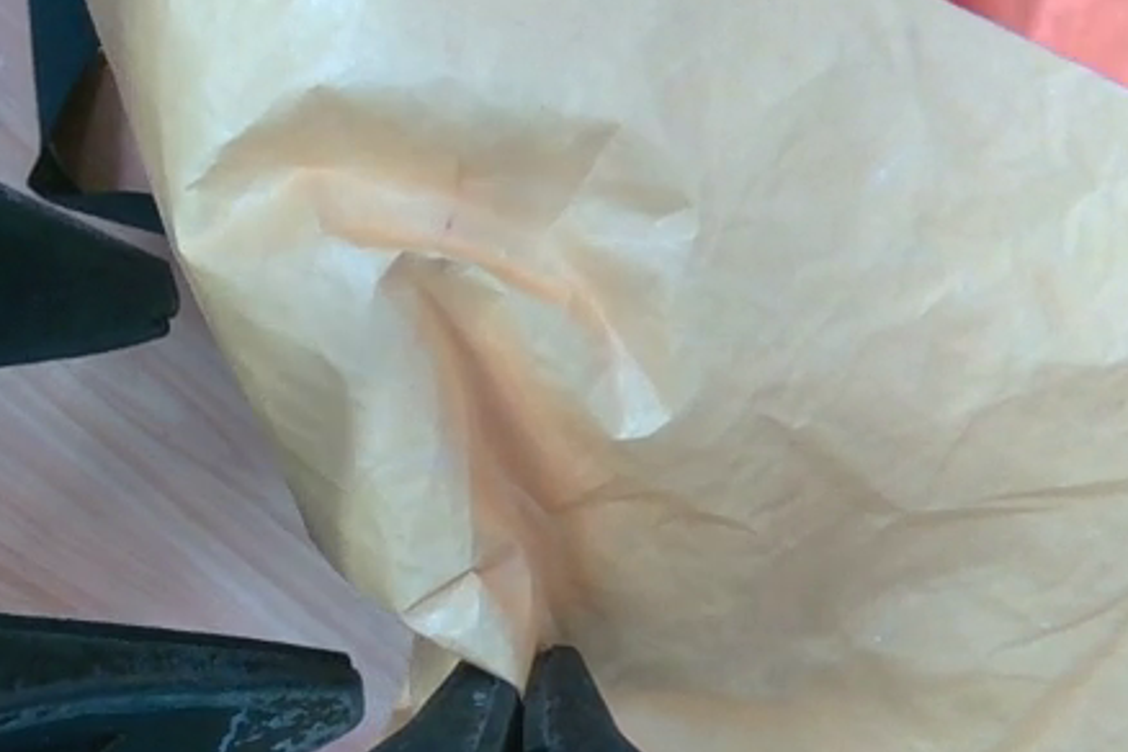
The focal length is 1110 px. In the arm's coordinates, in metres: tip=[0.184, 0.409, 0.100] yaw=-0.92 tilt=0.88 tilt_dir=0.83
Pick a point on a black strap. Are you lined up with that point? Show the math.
Black strap: at (63, 34)
Where the gripper would land if lowered straight down: (633, 604)
Error right in the image ≈ -0.132 m
Error up in the image ≈ 0.129 m
Image right, in the arm's axes = (cos(yaw), sin(yaw)) = (cos(-0.92), sin(-0.92)) = (0.606, -0.796)
Image up, in the arm's axes = (-sin(yaw), cos(yaw)) = (0.796, 0.606)
Move = error right · image right + error up · image up = -0.132 · (0.606, -0.796) + 0.129 · (0.796, 0.606) = (0.023, 0.183) m
Target = tip + move = (0.184, 0.409) + (0.023, 0.183) = (0.207, 0.592) m
Length of the move = √(0.023² + 0.183²) = 0.184 m
Lined up (within 0.02 m)? 0.184 ≥ 0.02, so no
